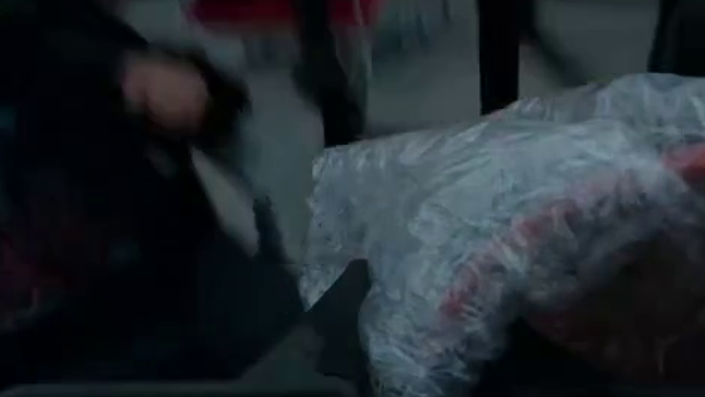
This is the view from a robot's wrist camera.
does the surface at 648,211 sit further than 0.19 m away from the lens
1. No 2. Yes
1
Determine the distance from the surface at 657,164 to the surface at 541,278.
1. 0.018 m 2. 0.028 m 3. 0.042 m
2
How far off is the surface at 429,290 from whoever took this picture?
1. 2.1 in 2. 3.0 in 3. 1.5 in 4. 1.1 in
2
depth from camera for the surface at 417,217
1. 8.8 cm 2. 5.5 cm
1
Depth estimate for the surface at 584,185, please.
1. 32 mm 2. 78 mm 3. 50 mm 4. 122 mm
2
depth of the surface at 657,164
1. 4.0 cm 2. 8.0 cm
2
